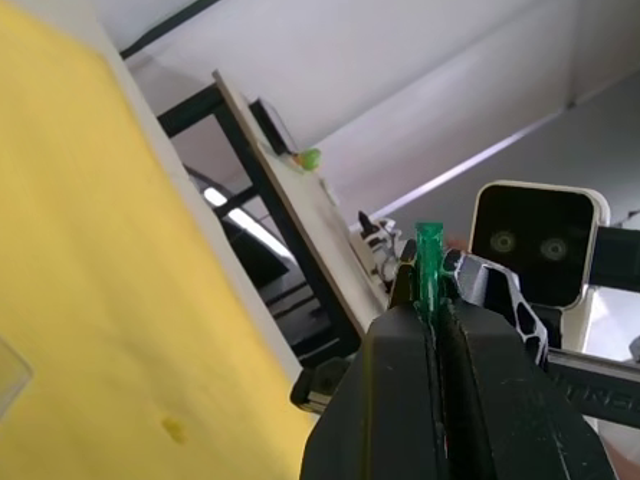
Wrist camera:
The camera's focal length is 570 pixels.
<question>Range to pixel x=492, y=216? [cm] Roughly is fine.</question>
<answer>Roughly 21 cm from the viewpoint.</answer>
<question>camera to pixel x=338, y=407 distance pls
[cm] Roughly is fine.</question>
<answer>About 7 cm.</answer>
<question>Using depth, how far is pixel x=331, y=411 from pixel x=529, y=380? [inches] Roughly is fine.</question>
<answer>Best guess: 1 in.</answer>
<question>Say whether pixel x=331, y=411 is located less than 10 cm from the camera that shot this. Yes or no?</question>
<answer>Yes</answer>
